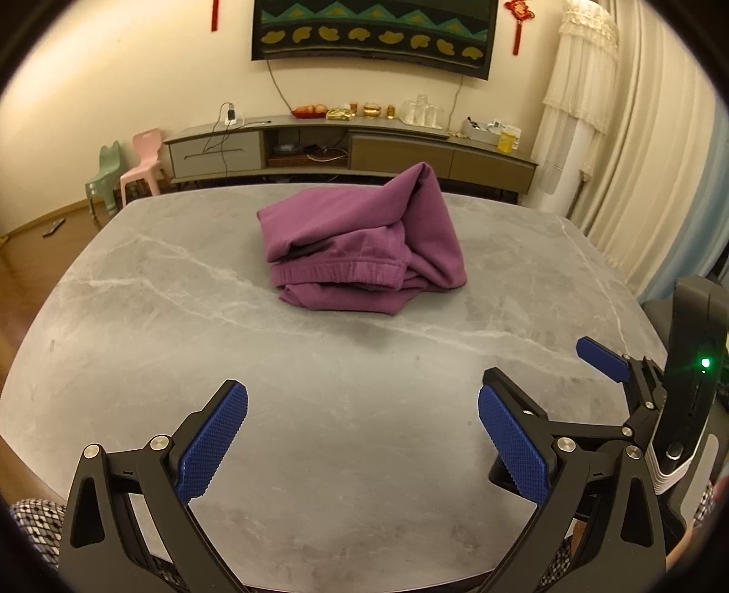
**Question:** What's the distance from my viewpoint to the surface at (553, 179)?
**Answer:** roughly 1.546 m

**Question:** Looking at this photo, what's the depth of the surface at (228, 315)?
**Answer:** roughly 0.331 m

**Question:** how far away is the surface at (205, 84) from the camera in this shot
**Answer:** roughly 1.178 m

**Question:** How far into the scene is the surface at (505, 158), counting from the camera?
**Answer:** roughly 1.597 m

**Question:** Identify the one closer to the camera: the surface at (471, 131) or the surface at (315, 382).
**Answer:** the surface at (315, 382)

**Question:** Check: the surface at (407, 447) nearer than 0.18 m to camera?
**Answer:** no

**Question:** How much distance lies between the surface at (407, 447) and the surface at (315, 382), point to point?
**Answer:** roughly 0.112 m

